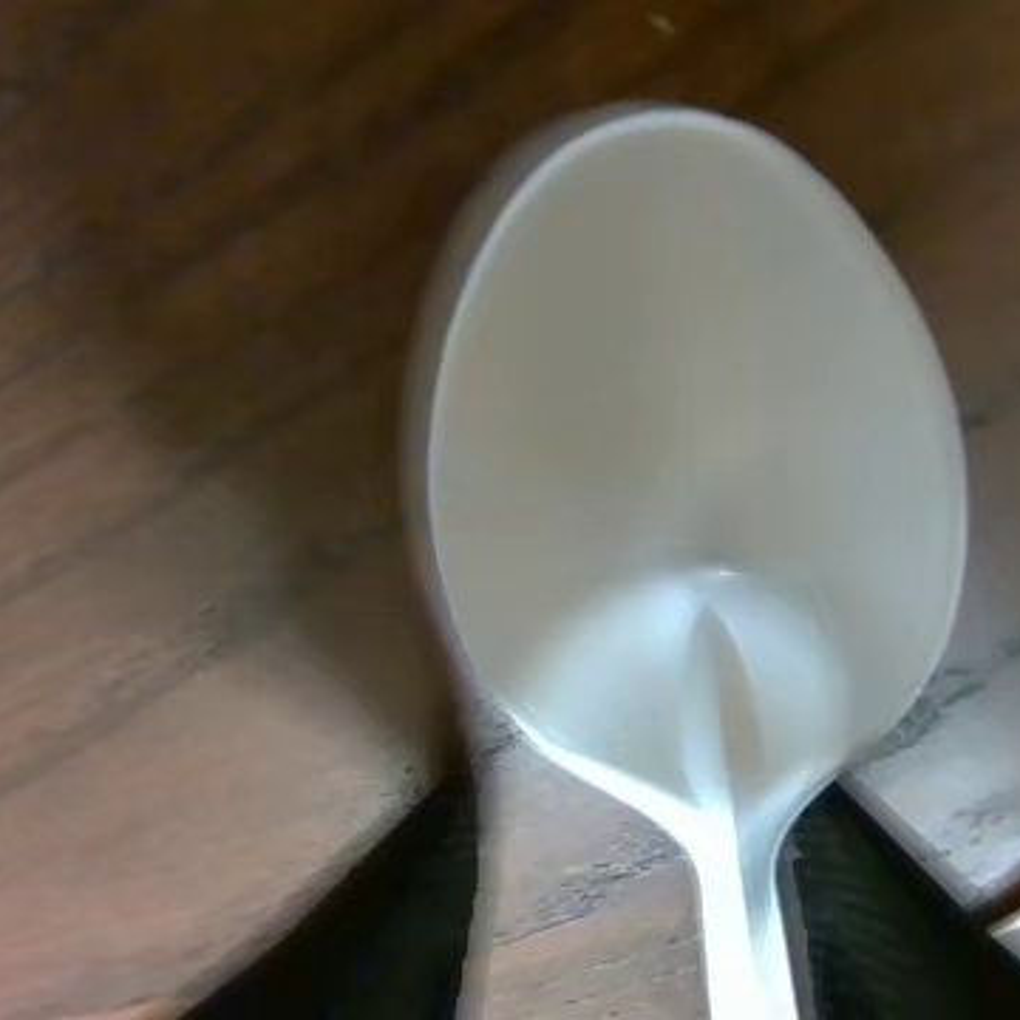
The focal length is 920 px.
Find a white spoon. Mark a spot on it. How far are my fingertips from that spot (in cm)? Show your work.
Where the fingertips would meet: pixel (618, 843), depth ~ 9.5 cm
White spoon: pixel (689, 451), depth ~ 7.1 cm
Ahead = object depth - fingertip depth = 7.1 - 9.5 = -2.4 cm
Right of the fingertips ~ 0.5 cm
Down from the fingertips ~ -3.9 cm
Straight-line distance = sqrt(ahead**2 + right**2 + down**2) = sqrt((-2.4)**2 + 0.5**2 + (-3.9)**2) = 4.6 cm
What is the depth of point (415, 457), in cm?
7.3
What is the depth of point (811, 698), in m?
0.082
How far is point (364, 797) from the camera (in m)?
0.096
